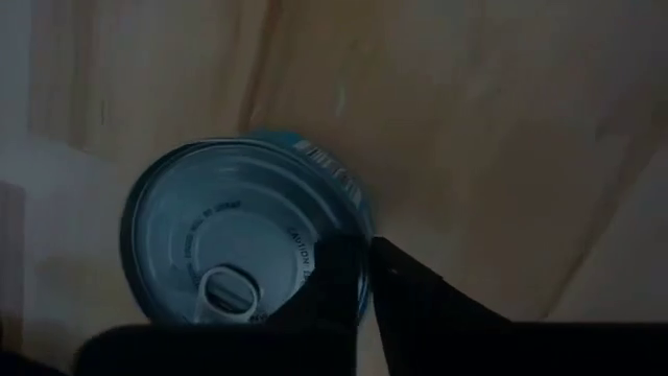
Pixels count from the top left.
Query: Can you tell how far the spot at pixel (174, 272) is from the camera?
Result: approx. 0.109 m
Query: How far is the teal can near (245, 235) from me, looking through this camera? If it isn't there, say "skip".
Result: approx. 0.103 m
Query: Need depth of the spot at pixel (446, 150) from the camera.
Result: approx. 0.119 m
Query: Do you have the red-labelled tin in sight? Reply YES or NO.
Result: NO
